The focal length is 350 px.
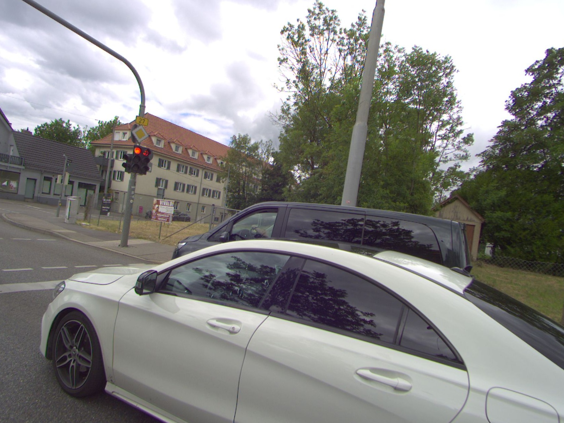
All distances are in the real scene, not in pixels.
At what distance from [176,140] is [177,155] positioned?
255 centimetres

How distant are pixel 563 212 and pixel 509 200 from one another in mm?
2705

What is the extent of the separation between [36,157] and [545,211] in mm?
45721

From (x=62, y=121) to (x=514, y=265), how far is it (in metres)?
54.5

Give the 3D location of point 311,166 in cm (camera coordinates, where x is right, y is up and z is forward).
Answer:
(217, 332, 2688)

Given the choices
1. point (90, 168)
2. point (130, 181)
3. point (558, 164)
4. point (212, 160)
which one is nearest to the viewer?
point (558, 164)

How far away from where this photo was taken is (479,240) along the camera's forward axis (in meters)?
21.6

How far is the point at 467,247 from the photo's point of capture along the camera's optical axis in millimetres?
4097

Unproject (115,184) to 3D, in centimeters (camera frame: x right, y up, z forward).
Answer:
(-2413, 381, 4918)

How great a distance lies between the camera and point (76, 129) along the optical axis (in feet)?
159

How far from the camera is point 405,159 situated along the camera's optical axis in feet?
38.8

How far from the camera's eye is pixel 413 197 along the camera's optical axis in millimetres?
12224

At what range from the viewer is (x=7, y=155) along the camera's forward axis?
33.8m

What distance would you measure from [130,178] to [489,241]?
42936 mm

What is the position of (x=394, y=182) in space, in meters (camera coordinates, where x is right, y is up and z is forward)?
(3.69, 0.90, 11.68)

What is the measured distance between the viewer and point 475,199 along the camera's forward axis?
2205cm

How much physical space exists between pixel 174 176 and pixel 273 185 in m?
17.7

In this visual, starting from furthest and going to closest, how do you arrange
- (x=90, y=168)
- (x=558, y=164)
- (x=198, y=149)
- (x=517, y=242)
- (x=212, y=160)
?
1. (x=212, y=160)
2. (x=198, y=149)
3. (x=90, y=168)
4. (x=517, y=242)
5. (x=558, y=164)

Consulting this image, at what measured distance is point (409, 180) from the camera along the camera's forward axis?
1139 centimetres

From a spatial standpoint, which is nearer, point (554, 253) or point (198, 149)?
point (554, 253)

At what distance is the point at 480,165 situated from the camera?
78.4ft

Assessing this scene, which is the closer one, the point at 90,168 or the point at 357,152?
the point at 357,152
